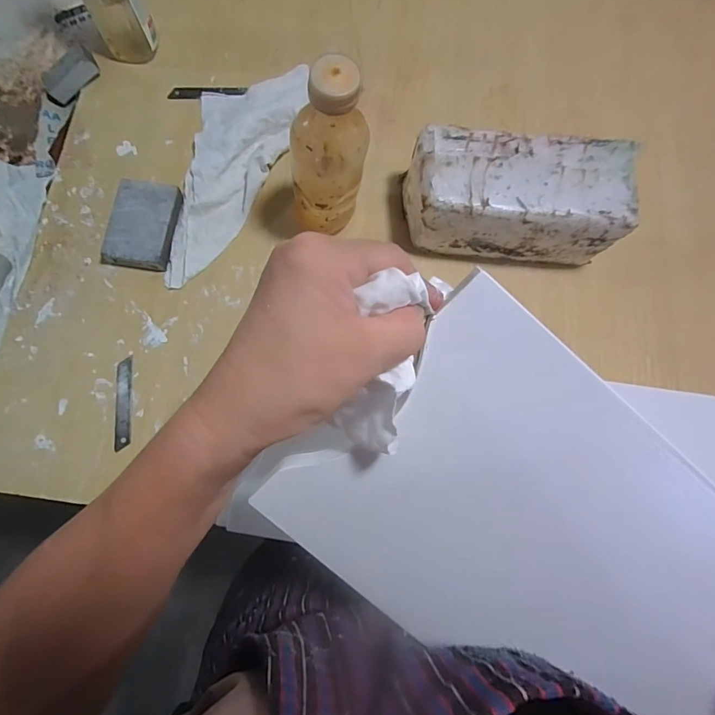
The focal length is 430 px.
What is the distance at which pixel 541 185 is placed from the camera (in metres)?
0.424

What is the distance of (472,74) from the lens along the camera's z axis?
56.6 centimetres

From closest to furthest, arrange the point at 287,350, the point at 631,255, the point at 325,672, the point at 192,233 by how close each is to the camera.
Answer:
the point at 287,350
the point at 325,672
the point at 192,233
the point at 631,255

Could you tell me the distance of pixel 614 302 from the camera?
52.4 cm

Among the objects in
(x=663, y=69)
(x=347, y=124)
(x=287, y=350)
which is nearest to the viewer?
(x=287, y=350)

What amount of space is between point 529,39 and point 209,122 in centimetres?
44.5

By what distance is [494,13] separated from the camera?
0.589m

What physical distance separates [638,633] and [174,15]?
2.643 feet

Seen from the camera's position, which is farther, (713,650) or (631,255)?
(631,255)

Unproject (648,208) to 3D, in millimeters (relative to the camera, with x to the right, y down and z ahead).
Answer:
(348, -183, 543)

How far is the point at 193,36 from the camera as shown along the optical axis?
0.542 metres

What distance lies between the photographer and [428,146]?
1.409 feet

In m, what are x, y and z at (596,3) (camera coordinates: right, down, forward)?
(0.330, -0.500, 0.607)

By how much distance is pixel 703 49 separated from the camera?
0.608 meters

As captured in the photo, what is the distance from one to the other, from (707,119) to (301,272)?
692mm

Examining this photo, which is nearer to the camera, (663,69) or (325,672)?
(325,672)

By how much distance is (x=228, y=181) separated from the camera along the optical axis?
19.57 inches

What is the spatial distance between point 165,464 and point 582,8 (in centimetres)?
78.5

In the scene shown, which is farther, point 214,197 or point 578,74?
point 578,74

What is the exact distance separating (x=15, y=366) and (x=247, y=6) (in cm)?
55.7

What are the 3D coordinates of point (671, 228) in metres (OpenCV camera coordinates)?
(0.375, -0.159, 0.544)

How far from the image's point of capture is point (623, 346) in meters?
0.512

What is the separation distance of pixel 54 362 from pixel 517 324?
1.565 ft
